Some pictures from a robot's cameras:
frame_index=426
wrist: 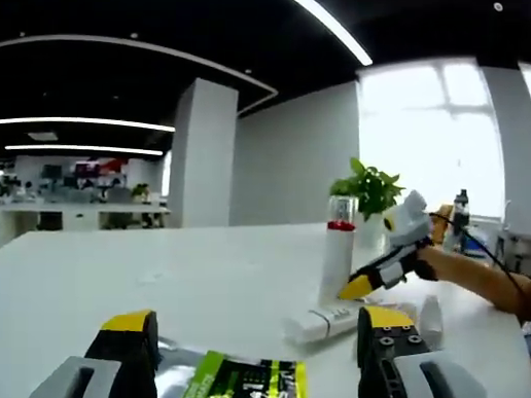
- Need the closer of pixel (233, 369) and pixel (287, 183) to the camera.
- pixel (233, 369)
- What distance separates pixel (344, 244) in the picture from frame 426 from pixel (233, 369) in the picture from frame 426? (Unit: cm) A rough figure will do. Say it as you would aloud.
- twenty-two centimetres
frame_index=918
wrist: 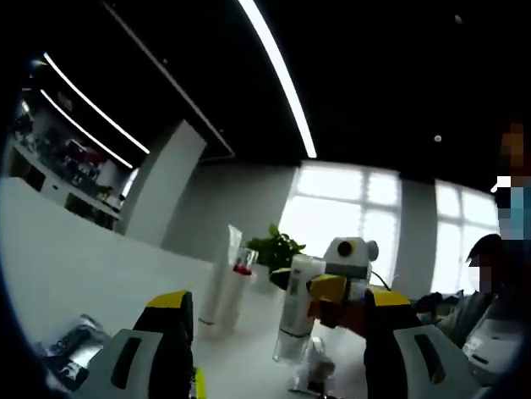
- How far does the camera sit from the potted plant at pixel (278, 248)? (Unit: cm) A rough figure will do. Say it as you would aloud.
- ninety-eight centimetres
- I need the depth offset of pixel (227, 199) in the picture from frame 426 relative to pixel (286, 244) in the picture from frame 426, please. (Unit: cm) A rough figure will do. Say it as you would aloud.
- two hundred thirty-five centimetres
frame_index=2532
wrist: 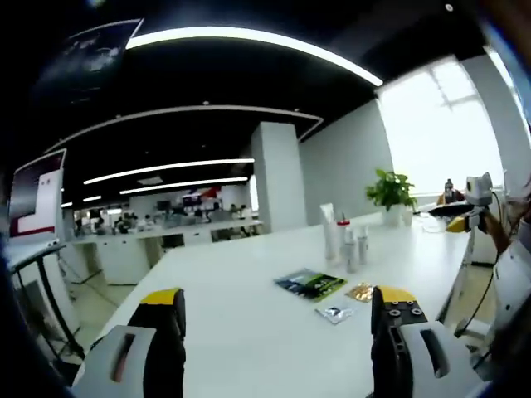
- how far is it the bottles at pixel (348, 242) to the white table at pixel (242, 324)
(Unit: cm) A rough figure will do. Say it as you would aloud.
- thirty-three centimetres
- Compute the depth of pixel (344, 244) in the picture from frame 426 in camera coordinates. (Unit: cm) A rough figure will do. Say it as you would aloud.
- thirty centimetres
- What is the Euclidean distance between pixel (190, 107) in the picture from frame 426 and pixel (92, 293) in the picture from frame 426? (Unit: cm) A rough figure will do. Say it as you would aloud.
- three hundred two centimetres
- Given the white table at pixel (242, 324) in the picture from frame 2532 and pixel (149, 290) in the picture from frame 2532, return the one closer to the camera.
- the white table at pixel (242, 324) in the picture from frame 2532
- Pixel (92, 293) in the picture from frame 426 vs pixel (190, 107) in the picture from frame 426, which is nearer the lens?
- pixel (92, 293) in the picture from frame 426
